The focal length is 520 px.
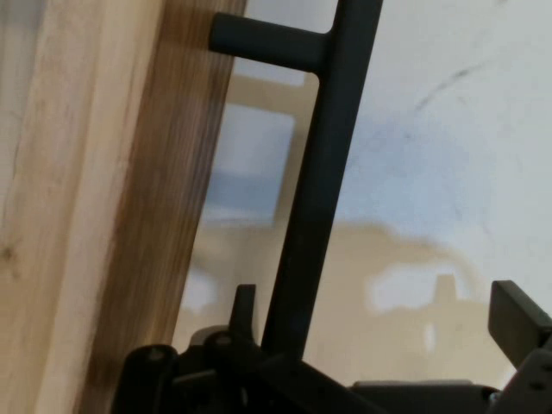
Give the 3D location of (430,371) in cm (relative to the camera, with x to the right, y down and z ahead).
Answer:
(7.1, 7.6, 24.2)

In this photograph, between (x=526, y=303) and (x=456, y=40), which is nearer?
(x=526, y=303)

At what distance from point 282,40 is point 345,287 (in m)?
0.127

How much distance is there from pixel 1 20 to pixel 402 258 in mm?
224

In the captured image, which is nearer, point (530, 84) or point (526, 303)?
point (526, 303)

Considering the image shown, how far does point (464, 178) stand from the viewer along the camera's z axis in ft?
0.792

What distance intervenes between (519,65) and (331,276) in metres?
0.130

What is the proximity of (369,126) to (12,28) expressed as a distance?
0.180 m

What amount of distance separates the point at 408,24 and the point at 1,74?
7.77 inches

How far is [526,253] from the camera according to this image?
0.240m

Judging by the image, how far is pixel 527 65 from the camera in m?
0.241

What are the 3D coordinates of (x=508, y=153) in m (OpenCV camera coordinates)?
(0.106, -0.024, 0.240)

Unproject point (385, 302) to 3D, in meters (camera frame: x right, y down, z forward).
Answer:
(0.050, 0.045, 0.243)

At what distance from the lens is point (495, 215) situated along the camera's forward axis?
240 mm

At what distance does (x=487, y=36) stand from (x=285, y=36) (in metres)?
0.130

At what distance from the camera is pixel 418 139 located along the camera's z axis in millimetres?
243

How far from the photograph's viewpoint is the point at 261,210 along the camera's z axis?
0.811ft

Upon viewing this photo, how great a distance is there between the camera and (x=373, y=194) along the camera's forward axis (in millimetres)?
244

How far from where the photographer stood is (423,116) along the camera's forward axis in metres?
0.243

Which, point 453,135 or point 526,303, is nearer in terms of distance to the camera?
point 526,303

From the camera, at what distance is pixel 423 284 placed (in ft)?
0.793
